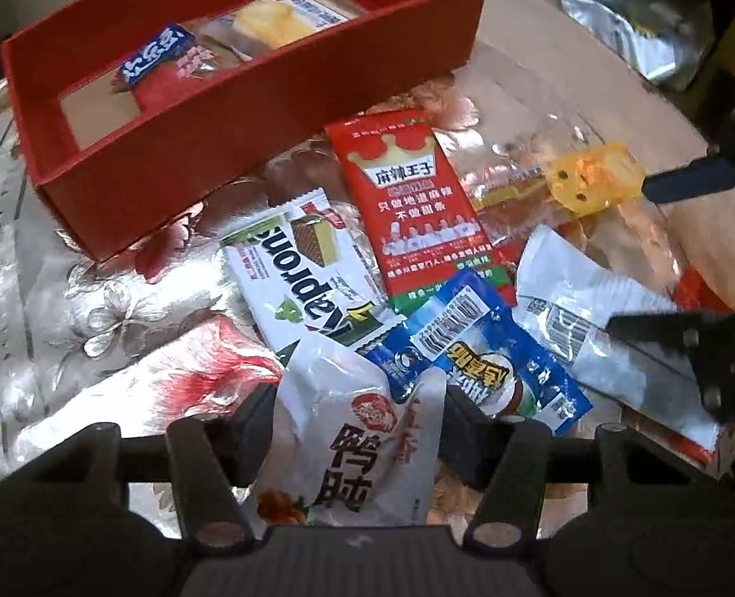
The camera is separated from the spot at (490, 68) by 0.30 metres.
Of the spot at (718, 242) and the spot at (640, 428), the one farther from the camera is the spot at (718, 242).
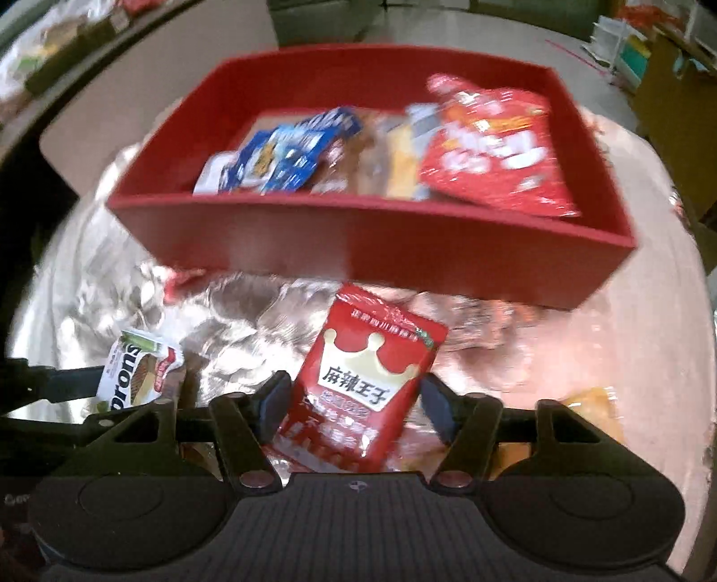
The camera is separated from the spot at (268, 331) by 0.18 metres.
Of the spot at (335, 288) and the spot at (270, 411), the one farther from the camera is the spot at (335, 288).
